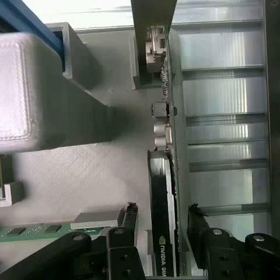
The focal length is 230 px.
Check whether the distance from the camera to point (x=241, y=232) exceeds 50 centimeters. No
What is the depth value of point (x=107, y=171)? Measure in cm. 23.9
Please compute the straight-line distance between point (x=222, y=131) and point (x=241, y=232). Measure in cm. 11.9
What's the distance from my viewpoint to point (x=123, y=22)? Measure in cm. 26.2
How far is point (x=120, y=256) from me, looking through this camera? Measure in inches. 3.3
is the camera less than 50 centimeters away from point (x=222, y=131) Yes
